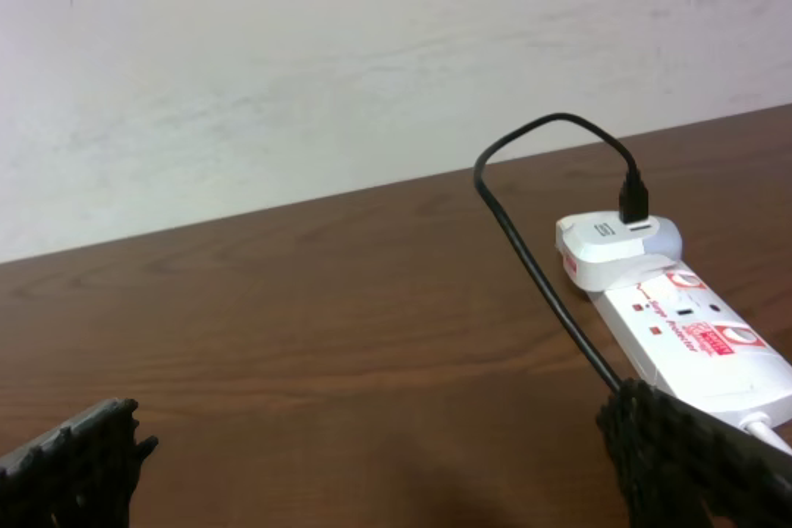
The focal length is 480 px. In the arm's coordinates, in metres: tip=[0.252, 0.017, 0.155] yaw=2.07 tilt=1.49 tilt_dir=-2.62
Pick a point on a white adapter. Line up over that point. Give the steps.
White adapter: at (700, 354)
Spot straight below the gripper: below the picture
Gap right in the picture ≈ 0.160 m
Gap up in the picture ≈ 0.135 m
Picture right, in the arm's axes = (cos(yaw), sin(yaw)) = (cos(2.07), sin(2.07)) = (-0.479, 0.878)
Picture up, in the arm's axes = (-sin(yaw), cos(yaw)) = (-0.878, -0.479)
Move = gap right × picture right + gap up × picture up = 0.160 × (-0.479, 0.878) + 0.135 × (-0.878, -0.479) = (-0.195, 0.076) m
Goal = tip + move = (0.252, 0.017) + (-0.195, 0.076) = (0.057, 0.093) m
Length of the move = √((-0.195)² + 0.076²) = 0.209 m
Lined up before moving (within 0.02 m)? 0.209 ≥ 0.02, so no
